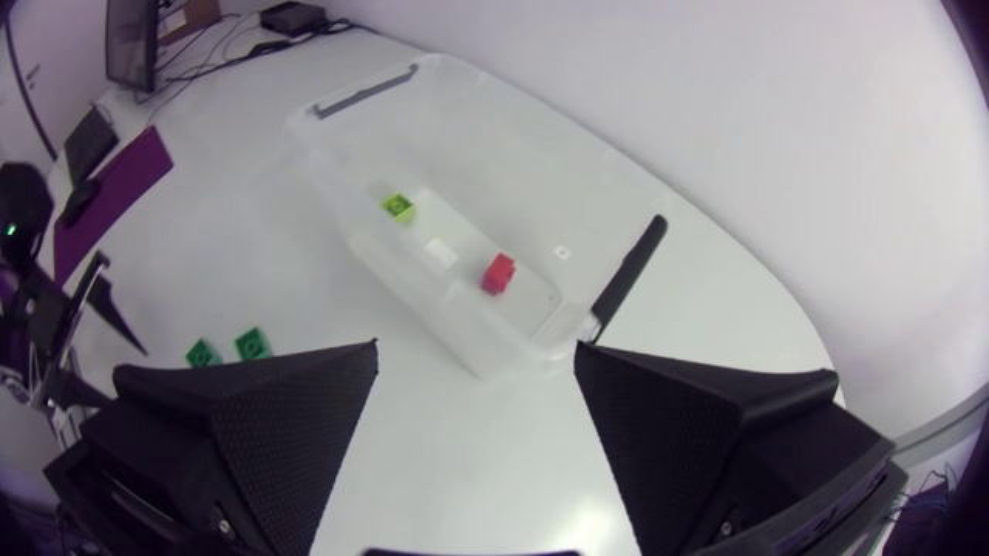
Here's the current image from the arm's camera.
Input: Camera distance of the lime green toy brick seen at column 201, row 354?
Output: Roughly 10.6 in.
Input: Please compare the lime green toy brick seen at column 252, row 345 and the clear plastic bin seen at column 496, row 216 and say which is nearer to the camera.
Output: The lime green toy brick.
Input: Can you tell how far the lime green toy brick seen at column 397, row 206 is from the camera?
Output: Roughly 15.7 in.
